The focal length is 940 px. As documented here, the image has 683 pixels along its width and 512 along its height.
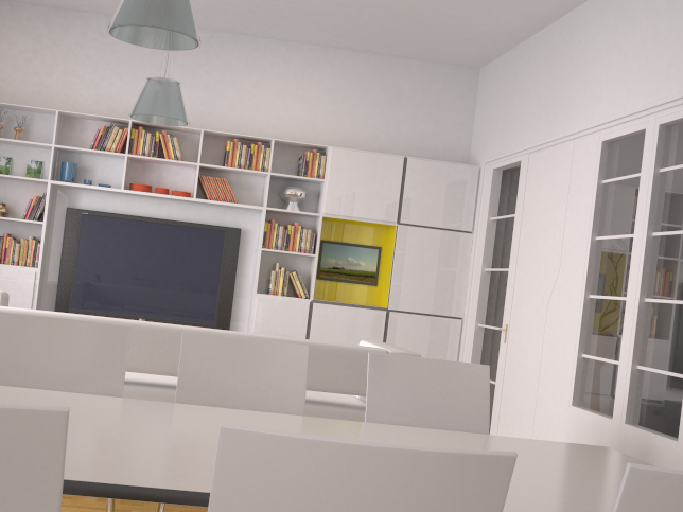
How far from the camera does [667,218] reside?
577cm

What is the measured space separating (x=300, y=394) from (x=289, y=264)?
5.72m

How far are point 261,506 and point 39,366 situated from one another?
207 cm

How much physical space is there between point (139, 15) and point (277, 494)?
334cm

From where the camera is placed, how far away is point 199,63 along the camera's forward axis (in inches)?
358

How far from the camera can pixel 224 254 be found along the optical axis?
352 inches

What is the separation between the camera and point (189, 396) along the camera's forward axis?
3.36 metres

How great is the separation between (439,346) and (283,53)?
127 inches

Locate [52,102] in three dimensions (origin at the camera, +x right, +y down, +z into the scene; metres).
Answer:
(-2.76, -1.47, 8.83)

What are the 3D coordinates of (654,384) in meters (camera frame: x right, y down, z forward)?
(1.84, 0.76, 5.67)

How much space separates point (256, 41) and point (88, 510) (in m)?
5.95

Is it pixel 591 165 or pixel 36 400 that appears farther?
pixel 591 165

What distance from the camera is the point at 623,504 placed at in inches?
61.3

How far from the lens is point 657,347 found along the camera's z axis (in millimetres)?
5704

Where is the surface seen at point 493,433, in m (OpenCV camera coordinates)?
(1.27, 1.49, 7.97)

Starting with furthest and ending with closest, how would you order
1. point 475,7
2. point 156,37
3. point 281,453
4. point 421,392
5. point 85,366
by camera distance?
point 475,7
point 156,37
point 421,392
point 85,366
point 281,453

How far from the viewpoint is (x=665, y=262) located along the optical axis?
574 cm

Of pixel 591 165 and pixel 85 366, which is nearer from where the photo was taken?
pixel 85 366

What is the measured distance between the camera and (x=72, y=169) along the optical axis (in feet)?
28.1

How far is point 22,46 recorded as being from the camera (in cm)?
879

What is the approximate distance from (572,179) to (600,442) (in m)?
2.00

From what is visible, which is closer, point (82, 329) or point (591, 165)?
point (82, 329)

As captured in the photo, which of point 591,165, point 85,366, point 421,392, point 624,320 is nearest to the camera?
point 85,366
